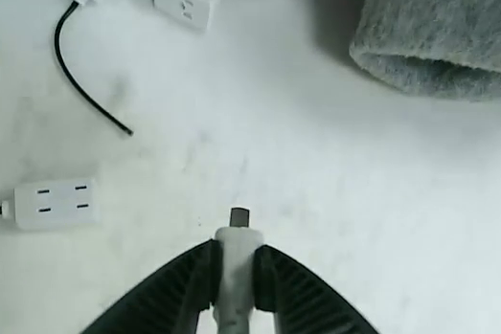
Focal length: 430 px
Give the depth of the white plug relative to the camera.
A) 13.0 cm
B) 26.4 cm
C) 18.5 cm
A) 13.0 cm
Give the depth of the white table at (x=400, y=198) relative to the camera.
A) 16.5 cm
B) 34.0 cm
B) 34.0 cm
Give the depth of the lone socket relative to the camera.
A) 27.3 cm
B) 50.4 cm
A) 27.3 cm
width of the lone socket?
A) 6.2 cm
B) 3.0 cm
C) 1.4 cm
B) 3.0 cm
